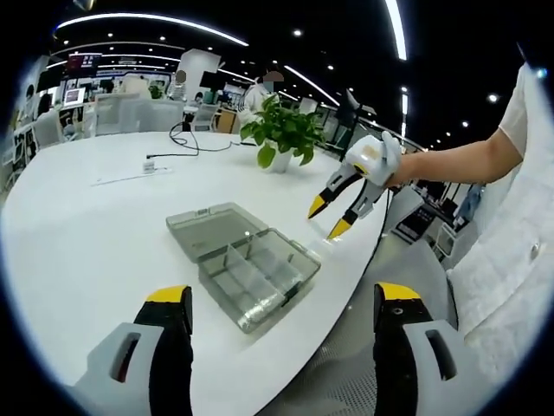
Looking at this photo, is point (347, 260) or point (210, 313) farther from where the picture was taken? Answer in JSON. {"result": "point (347, 260)"}
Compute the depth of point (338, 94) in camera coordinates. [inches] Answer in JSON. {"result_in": 182.8}
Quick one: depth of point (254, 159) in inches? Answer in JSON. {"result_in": 34.2}
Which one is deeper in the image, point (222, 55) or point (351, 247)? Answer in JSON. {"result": "point (222, 55)"}
